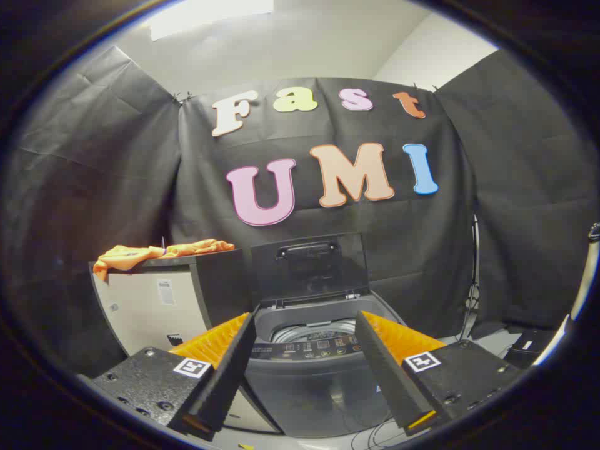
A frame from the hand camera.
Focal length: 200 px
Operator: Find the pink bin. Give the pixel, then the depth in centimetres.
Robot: I can't tell, because I don't see any pink bin.
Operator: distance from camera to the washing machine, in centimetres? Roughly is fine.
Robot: 30 cm
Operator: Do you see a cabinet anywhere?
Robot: yes
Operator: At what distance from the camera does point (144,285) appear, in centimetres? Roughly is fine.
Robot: 33 cm
